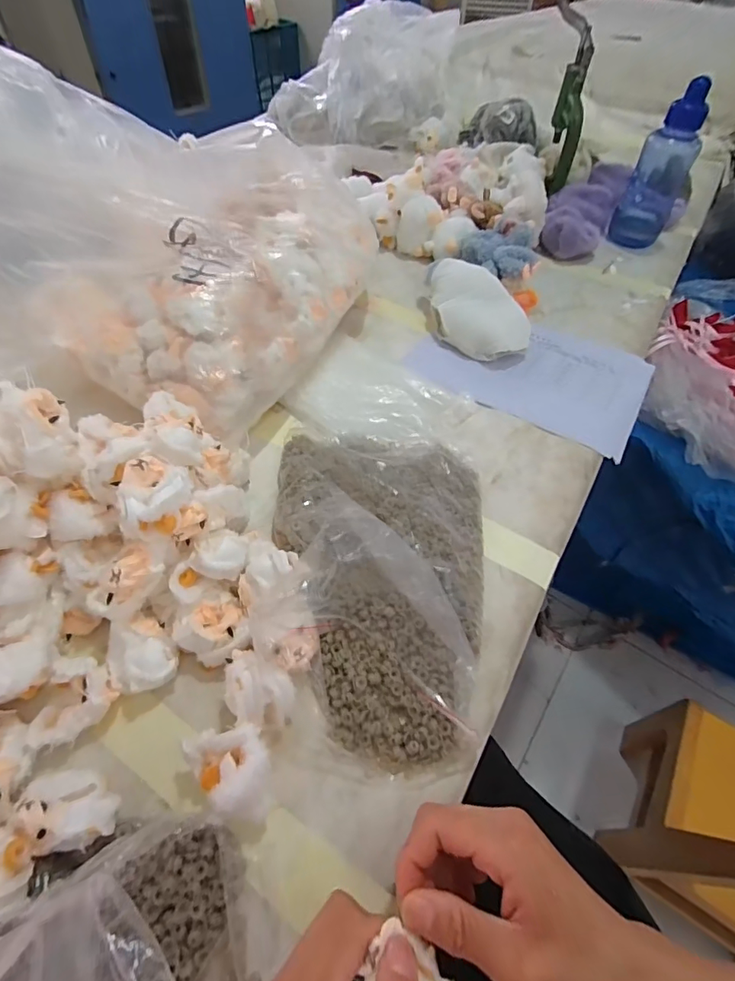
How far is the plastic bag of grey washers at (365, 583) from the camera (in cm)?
41.9
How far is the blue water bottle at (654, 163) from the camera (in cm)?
81.0
